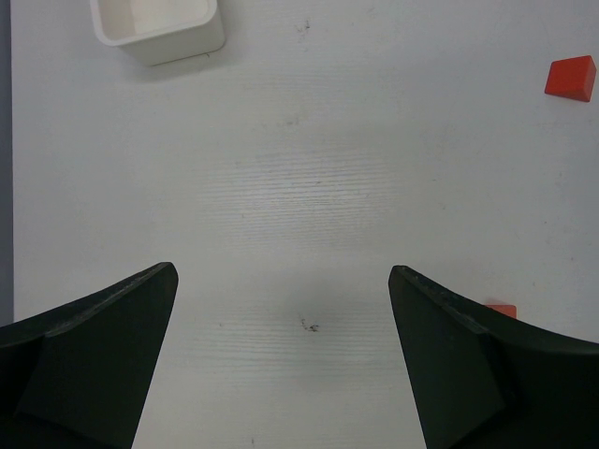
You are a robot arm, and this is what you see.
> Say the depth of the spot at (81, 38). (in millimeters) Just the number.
349
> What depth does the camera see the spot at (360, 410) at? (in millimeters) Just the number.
321
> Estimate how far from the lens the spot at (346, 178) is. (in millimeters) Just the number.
328
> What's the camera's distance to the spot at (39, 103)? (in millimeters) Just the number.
350
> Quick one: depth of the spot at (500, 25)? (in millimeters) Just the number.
323
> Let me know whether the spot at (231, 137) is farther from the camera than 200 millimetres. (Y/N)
Y.
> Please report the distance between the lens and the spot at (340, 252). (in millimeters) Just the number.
326
